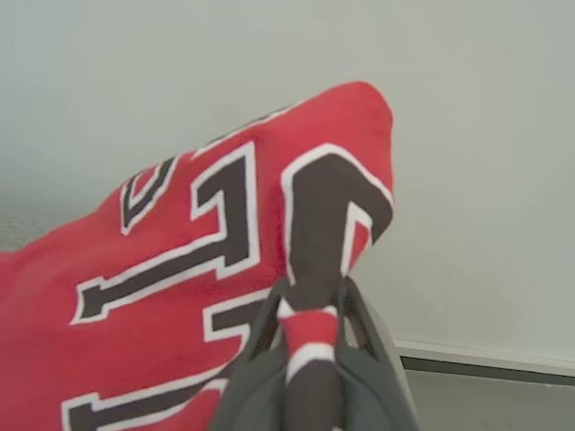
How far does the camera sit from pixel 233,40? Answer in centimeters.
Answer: It's about 40.2 centimeters away.
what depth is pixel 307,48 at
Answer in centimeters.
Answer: 40.6 centimeters, roughly.
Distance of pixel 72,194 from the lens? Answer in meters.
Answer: Estimated at 0.479 meters.
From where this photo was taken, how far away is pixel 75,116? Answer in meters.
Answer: 0.434 meters or so.
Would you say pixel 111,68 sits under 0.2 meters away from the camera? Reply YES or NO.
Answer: NO
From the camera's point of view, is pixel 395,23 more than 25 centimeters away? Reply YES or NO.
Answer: YES
